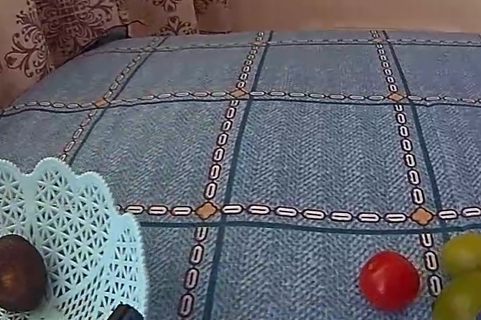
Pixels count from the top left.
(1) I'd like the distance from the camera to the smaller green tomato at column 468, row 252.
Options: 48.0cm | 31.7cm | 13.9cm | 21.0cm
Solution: 21.0cm
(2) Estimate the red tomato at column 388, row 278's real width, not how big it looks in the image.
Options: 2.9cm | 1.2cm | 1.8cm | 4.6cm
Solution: 2.9cm
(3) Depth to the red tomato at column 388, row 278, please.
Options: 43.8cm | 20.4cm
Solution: 20.4cm
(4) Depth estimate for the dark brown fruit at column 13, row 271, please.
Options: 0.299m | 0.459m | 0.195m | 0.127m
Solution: 0.195m
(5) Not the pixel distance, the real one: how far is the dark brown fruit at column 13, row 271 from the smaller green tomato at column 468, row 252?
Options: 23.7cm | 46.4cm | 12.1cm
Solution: 23.7cm
